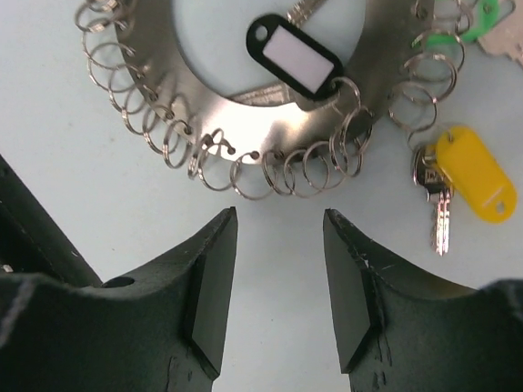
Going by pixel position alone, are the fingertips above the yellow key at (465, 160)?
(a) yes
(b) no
b
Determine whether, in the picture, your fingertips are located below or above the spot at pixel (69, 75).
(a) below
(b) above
a
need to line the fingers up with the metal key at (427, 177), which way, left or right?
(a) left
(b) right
b
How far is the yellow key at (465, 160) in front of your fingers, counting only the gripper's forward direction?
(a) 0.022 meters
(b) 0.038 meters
a
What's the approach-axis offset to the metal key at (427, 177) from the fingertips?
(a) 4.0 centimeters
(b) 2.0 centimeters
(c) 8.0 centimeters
b
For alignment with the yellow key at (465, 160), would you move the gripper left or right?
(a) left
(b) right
b
